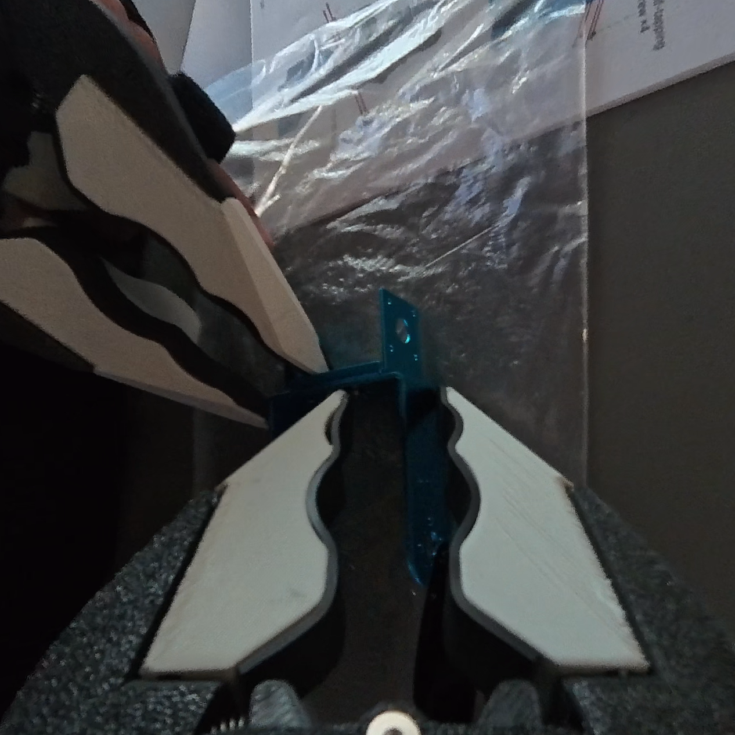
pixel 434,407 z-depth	0.153 m
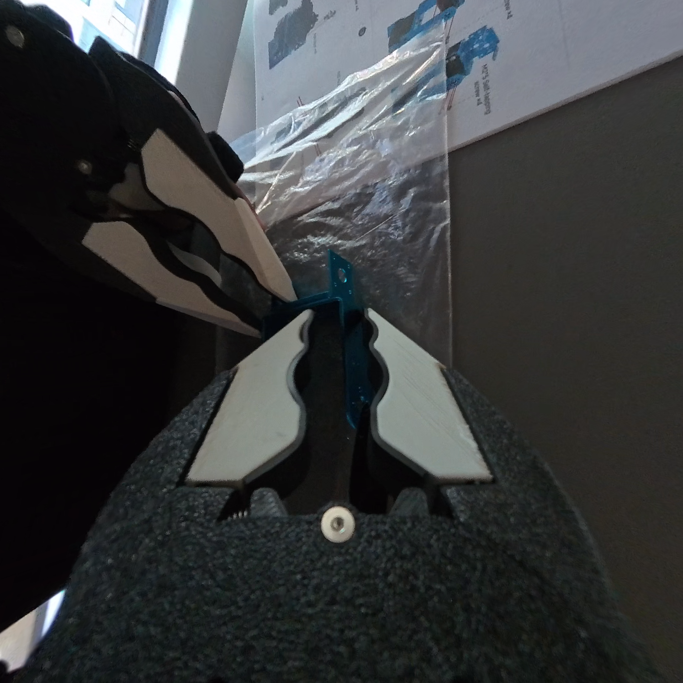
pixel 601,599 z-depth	0.046 m
